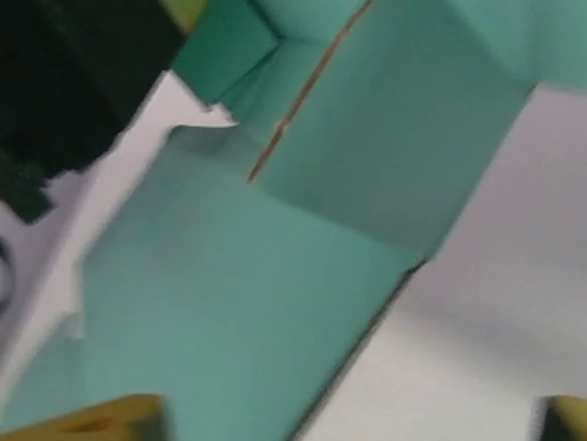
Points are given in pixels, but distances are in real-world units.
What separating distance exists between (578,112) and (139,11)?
20.8cm

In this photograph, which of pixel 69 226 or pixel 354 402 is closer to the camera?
pixel 354 402

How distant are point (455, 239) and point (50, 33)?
0.21 metres

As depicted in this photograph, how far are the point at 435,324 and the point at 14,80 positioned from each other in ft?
0.70

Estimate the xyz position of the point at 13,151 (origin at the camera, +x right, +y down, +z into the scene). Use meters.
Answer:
(-0.086, -0.021, 0.195)

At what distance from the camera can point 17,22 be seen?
0.19 metres

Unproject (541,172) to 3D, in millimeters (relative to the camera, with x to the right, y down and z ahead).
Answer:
(122, -24, 289)

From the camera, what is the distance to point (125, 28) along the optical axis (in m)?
0.20

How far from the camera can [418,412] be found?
0.29m

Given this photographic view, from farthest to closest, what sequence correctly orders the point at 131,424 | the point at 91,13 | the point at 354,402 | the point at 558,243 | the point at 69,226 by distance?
1. the point at 69,226
2. the point at 354,402
3. the point at 558,243
4. the point at 91,13
5. the point at 131,424

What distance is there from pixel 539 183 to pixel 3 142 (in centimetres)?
22.9

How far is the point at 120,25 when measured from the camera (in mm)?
201

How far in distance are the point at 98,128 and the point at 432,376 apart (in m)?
0.19

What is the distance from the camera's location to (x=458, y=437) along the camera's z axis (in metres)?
0.27

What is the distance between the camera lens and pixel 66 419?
0.09m

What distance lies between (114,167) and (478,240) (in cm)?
47.4

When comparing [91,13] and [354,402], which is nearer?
[91,13]

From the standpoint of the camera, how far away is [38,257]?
703 millimetres

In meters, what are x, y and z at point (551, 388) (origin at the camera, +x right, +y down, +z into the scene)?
(0.109, 0.071, 0.249)

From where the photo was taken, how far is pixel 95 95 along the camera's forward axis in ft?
0.66

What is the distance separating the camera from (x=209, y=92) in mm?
252

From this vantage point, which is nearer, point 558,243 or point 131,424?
point 131,424

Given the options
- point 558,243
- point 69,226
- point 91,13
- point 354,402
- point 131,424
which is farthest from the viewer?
point 69,226
